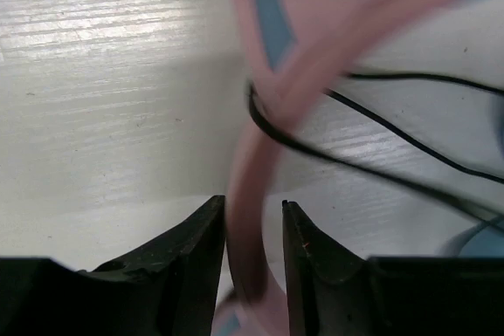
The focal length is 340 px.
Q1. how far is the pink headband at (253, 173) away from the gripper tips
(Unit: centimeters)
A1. The pink headband at (253, 173) sits 1.8cm from the gripper's fingertips.

